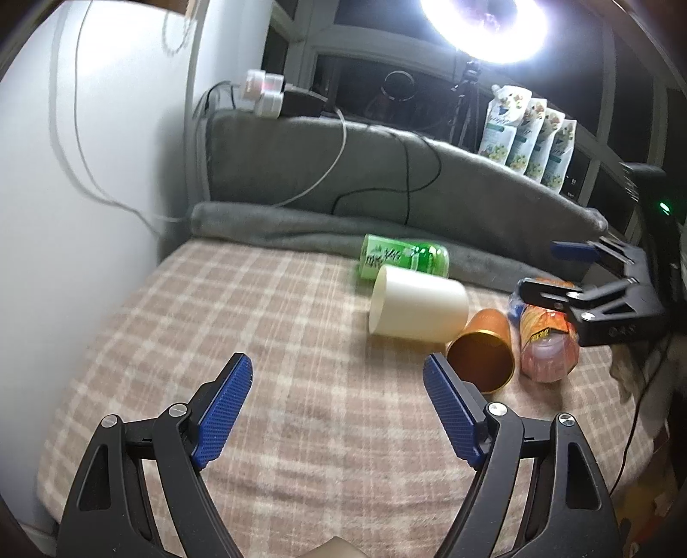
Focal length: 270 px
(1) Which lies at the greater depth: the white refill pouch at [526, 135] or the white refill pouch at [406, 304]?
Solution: The white refill pouch at [526, 135]
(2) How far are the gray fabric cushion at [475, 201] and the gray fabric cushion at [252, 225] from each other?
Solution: 35.2 cm
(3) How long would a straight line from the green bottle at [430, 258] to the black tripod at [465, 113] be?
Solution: 29.0 cm
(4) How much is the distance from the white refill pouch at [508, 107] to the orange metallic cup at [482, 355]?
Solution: 55.6 cm
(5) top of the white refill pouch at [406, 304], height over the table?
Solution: 6.9 cm
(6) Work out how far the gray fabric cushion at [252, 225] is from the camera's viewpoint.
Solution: 37.1 cm
